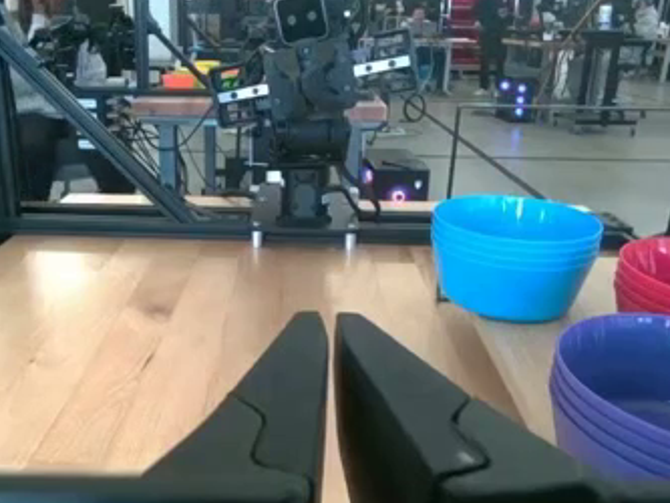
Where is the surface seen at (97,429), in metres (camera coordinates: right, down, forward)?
(-0.155, 0.116, 0.414)

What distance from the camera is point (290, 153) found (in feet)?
2.410

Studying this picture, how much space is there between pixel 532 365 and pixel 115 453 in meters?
0.309

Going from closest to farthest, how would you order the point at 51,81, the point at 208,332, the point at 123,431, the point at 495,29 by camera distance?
the point at 123,431, the point at 208,332, the point at 51,81, the point at 495,29

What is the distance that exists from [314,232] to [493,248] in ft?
1.019

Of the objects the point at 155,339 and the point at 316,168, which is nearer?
the point at 155,339

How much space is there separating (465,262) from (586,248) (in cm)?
8.6

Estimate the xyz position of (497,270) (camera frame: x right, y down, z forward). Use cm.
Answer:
(12.1, 1.4, 50.9)

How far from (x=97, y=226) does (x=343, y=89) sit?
0.388 meters

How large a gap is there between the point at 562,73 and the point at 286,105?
444.9 centimetres

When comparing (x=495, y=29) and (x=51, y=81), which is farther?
(x=495, y=29)

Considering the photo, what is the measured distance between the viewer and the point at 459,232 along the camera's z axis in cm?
50.4

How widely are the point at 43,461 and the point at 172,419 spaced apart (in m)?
0.085

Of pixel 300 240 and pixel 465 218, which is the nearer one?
pixel 465 218

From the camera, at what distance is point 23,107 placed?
2.732 ft

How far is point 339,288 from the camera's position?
64.9cm

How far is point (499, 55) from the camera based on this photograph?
4.618 m

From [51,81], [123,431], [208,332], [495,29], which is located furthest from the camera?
[495,29]

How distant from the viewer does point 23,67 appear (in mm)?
724

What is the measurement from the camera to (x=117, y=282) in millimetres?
654

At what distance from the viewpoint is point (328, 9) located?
58.6 centimetres

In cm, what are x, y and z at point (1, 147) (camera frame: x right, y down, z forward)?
(-40.4, -12.6, 75.2)

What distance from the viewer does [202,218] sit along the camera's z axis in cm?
79.2
